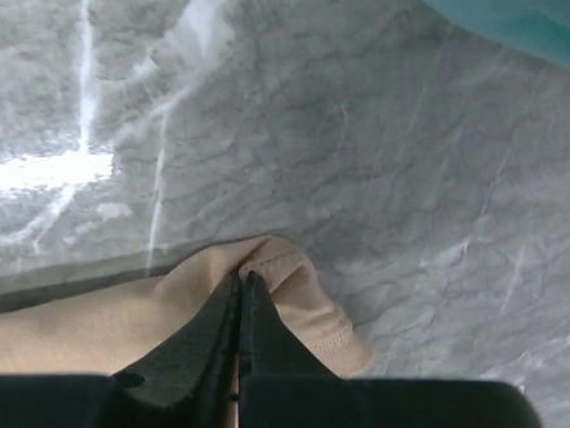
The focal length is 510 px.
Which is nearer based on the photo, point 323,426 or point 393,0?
point 323,426

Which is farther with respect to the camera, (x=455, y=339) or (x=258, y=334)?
(x=455, y=339)

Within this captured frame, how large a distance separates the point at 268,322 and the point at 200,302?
52 mm

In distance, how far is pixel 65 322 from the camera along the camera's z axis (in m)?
0.15

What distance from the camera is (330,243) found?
0.16 metres

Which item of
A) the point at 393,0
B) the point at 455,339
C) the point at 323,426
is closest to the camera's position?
the point at 323,426

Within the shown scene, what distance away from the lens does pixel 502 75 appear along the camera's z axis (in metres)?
0.14

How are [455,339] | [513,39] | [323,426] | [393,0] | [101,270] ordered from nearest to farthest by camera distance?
1. [323,426]
2. [513,39]
3. [393,0]
4. [101,270]
5. [455,339]

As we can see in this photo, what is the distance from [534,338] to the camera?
194 millimetres

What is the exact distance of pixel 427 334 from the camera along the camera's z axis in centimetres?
18.3

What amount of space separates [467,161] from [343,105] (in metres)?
0.04

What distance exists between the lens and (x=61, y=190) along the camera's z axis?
0.13m

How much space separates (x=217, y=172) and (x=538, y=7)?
0.293ft

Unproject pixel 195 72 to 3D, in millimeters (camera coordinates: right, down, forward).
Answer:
(-22, -35, 126)

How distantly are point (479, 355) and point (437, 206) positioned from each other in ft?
0.23

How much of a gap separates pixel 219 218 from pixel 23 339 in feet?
0.23

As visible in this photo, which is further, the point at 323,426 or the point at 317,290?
the point at 317,290

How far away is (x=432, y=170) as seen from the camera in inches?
5.95

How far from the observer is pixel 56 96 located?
0.12m

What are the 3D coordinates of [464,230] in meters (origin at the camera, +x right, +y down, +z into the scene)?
(0.057, 0.005, 0.164)

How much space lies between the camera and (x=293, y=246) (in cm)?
15.4

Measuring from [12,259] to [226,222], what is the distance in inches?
2.45

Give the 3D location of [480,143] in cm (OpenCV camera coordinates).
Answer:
(5.7, -2.0, 15.0)
